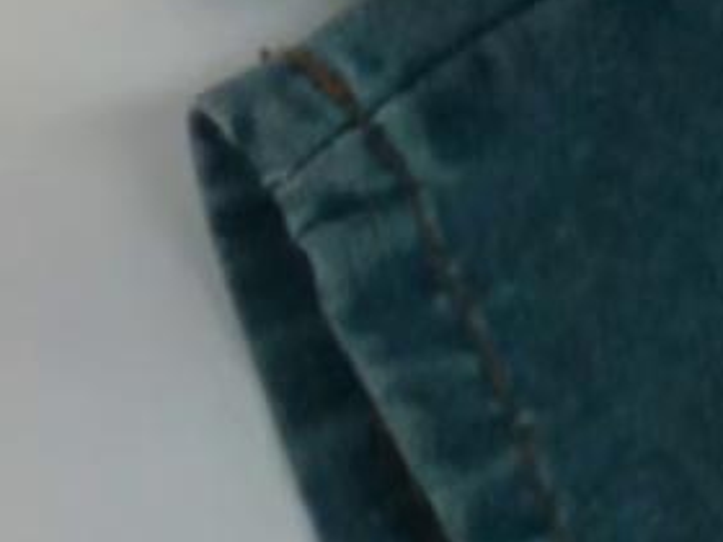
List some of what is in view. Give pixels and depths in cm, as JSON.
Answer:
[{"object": "hem", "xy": [409, 489], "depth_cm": 20.9}]

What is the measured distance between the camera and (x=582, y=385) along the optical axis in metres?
0.210

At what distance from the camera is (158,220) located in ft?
0.727

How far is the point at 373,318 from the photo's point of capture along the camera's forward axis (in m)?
0.211

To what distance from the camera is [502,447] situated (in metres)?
0.208

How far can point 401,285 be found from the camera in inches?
8.32

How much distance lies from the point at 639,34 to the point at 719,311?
38 millimetres

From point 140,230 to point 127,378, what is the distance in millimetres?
20

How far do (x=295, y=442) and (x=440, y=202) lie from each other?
0.038m

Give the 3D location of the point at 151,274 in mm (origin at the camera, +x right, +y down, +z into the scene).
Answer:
(-29, 1, 220)

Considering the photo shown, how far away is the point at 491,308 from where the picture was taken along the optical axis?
211 millimetres

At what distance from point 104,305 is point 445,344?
47mm

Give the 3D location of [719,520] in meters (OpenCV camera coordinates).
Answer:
(0.047, 0.033, 0.204)

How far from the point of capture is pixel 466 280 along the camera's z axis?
0.212 metres

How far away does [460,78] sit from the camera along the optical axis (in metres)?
0.209
